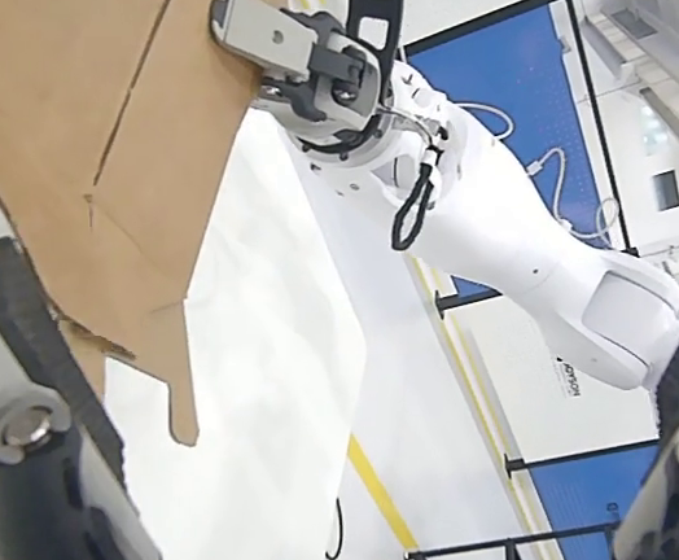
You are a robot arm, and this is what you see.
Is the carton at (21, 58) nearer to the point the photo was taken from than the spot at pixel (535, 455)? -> yes
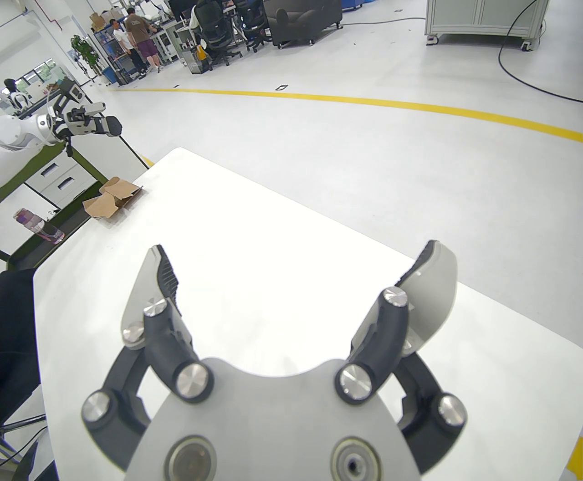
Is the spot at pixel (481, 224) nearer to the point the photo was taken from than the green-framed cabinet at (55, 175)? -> yes
